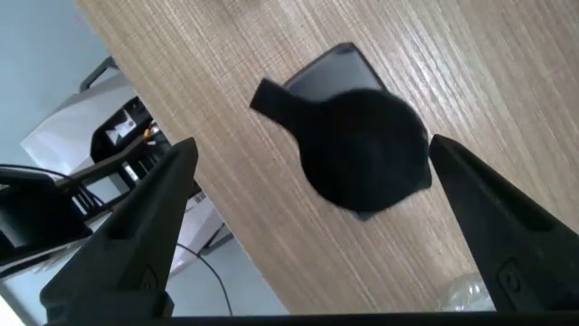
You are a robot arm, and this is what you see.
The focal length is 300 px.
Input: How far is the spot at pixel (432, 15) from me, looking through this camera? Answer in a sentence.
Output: Along the camera's viewing axis, the spot at pixel (432, 15) is 16.1 cm out.
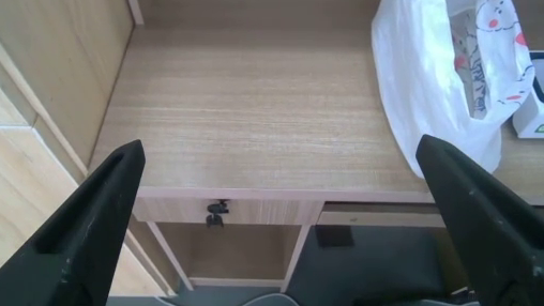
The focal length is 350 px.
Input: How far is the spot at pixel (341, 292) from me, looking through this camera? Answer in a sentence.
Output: Along the camera's viewing axis, the spot at pixel (341, 292) is 100.1 cm out.
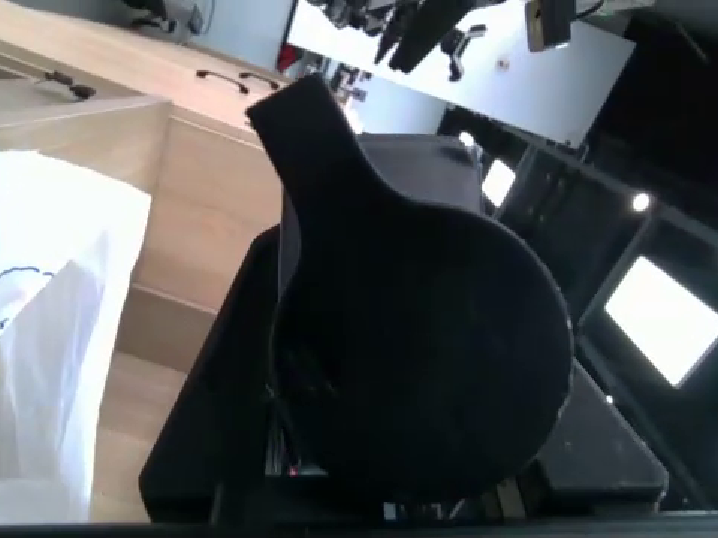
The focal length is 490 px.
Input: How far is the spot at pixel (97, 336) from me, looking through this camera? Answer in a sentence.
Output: Along the camera's viewing axis, the spot at pixel (97, 336) is 39.8 cm out.
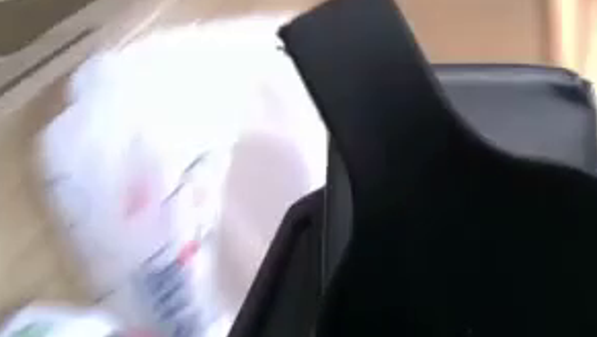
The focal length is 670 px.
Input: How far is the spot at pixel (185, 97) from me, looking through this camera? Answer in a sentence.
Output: Along the camera's viewing axis, the spot at pixel (185, 97) is 39.6 cm out.
